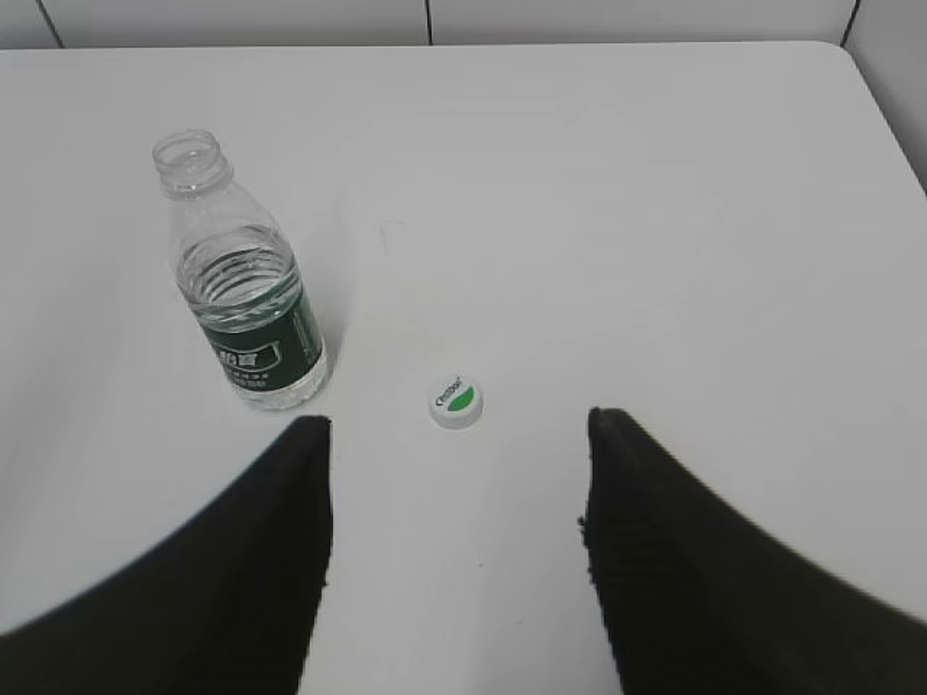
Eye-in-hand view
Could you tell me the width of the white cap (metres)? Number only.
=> 0.030
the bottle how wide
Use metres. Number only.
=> 0.055
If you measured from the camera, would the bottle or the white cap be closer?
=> bottle
